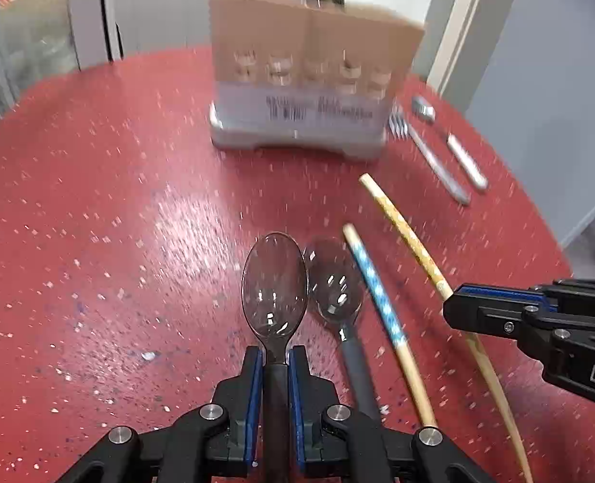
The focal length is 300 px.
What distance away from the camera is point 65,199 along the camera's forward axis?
0.597 feet

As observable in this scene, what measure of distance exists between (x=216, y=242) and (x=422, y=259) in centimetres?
12.1

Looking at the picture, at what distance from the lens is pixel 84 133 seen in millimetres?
240

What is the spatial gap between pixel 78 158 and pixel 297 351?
258 millimetres

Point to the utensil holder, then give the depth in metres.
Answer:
(302, 76), 0.188 metres

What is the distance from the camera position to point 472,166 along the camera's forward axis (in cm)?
27.1

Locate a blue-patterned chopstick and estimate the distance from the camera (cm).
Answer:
[379,296], 16.2 cm

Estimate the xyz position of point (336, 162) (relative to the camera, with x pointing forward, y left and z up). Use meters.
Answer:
(0.243, -0.034, 0.067)

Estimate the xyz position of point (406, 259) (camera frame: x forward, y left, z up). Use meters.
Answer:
(0.190, -0.073, -0.011)

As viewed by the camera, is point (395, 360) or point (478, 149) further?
point (478, 149)

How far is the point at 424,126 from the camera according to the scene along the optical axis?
328mm

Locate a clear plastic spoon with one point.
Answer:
(274, 287)

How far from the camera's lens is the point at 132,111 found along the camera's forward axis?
0.884 feet

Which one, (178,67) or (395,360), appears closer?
(395,360)

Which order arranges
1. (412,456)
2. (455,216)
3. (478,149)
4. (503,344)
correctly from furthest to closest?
(478,149) > (455,216) > (503,344) > (412,456)

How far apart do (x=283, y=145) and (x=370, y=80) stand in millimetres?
90

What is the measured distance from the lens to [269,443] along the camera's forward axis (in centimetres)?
10.1

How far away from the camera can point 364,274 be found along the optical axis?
0.172 m

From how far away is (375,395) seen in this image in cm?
13.2

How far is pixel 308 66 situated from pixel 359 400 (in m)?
0.207
